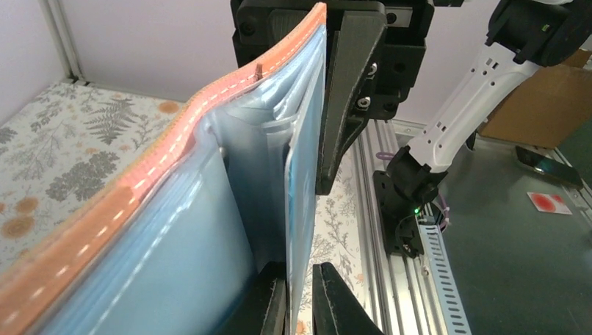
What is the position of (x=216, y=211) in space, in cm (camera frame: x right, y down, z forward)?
(-2.0, 1.1, 8.0)

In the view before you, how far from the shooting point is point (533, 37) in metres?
0.37

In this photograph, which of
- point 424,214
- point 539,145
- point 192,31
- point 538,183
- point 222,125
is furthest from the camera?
point 539,145

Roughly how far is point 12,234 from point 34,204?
56 millimetres

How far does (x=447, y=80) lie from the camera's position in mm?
776

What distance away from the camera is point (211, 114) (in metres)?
0.07

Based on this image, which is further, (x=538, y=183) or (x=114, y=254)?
(x=538, y=183)

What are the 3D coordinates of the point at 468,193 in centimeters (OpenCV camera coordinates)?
(38.5, 5.8, 70.5)

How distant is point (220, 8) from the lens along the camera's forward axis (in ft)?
2.22

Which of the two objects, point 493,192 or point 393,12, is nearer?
point 393,12

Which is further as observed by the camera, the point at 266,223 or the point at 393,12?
the point at 393,12

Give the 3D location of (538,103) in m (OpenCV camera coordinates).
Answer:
(0.603, -0.160, 0.785)

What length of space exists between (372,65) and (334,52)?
0.059 feet

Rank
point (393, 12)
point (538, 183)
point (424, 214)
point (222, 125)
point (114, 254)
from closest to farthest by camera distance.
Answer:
point (114, 254), point (222, 125), point (393, 12), point (424, 214), point (538, 183)

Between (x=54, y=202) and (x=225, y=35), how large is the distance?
472 mm

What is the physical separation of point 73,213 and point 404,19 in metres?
0.56

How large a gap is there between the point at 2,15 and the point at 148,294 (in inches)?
30.89

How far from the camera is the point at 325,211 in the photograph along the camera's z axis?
1.981ft

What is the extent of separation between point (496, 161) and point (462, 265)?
0.37 metres

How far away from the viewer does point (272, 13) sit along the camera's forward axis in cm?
14.9

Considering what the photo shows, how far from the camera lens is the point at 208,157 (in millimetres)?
75

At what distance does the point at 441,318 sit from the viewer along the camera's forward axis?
1.621 ft

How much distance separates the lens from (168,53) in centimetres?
75.0
